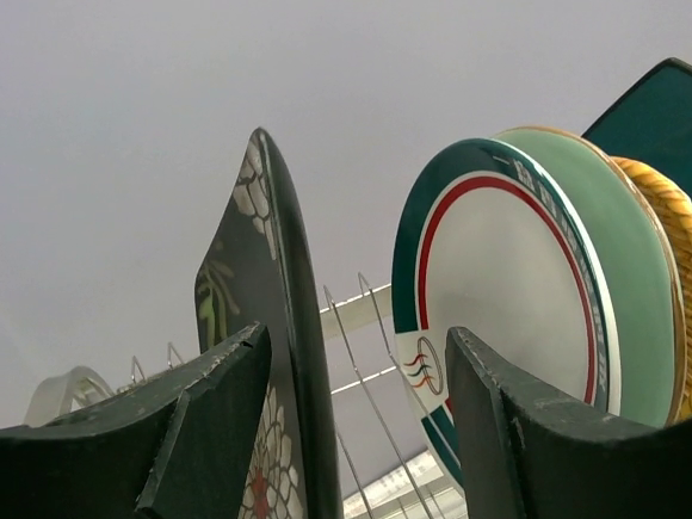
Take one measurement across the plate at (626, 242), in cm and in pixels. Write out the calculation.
True span ≈ 12.7 cm
Edge pixels: (552, 129), (672, 398)
Apparent span = √((672 - 552)² + (398 - 129)²) = 295 px
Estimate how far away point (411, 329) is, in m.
0.338
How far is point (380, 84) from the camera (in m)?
0.414
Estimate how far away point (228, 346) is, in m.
0.121
